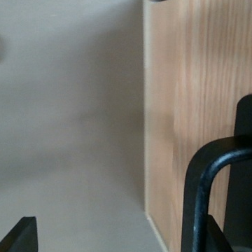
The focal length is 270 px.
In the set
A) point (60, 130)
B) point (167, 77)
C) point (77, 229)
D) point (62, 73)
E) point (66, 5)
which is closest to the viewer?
point (167, 77)

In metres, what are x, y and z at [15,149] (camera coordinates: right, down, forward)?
(-0.145, 0.031, 0.362)

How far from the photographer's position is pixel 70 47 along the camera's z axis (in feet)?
1.108

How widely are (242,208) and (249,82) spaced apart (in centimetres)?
7.4

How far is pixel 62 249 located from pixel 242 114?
382 mm

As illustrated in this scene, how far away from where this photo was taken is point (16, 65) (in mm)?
329

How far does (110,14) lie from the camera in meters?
0.337

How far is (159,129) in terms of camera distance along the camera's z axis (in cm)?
34.3

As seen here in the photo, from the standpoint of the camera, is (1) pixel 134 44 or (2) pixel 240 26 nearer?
(2) pixel 240 26

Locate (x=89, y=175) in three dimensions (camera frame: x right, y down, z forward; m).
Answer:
(-0.052, 0.072, 0.401)

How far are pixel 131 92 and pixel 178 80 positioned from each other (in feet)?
0.487

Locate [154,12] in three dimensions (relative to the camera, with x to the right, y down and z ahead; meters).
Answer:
(0.034, -0.134, 0.317)

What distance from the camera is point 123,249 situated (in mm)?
462

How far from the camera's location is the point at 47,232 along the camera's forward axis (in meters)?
0.415

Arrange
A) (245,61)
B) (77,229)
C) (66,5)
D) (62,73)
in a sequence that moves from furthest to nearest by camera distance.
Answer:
(77,229), (62,73), (66,5), (245,61)

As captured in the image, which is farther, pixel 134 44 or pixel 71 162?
pixel 71 162

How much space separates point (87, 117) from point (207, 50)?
218 millimetres

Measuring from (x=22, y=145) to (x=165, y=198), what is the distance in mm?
199

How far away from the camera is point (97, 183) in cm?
40.8

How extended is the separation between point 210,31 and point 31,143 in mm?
273

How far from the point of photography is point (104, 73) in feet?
1.176

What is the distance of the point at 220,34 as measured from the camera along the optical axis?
0.172 m

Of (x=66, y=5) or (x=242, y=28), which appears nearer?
(x=242, y=28)
